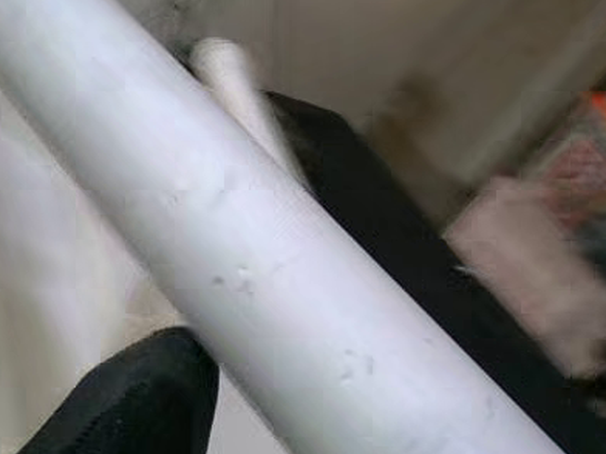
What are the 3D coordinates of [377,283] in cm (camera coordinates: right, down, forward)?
(1.0, 0.7, 8.0)

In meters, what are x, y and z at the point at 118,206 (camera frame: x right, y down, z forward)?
(-0.025, -0.003, 0.089)

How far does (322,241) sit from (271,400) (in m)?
0.022

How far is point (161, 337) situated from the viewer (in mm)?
87

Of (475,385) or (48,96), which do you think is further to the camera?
(48,96)

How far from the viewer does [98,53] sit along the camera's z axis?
0.094 metres

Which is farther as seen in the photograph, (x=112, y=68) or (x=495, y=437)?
(x=112, y=68)

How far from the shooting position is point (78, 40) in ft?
0.311

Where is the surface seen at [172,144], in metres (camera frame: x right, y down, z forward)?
(-0.017, -0.011, 0.086)

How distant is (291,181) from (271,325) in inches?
0.88

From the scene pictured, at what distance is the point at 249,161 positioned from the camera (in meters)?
0.087

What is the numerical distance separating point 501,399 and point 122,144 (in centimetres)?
6.1

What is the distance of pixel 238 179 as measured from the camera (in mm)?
85

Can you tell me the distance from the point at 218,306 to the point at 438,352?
0.096ft

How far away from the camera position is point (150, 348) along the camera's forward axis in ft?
0.274

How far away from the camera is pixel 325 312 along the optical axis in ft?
0.245

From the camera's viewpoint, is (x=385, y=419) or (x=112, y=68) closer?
(x=385, y=419)

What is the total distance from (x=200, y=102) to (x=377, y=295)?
3.9cm

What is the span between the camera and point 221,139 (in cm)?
8.8

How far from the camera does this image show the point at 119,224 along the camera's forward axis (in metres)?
0.091
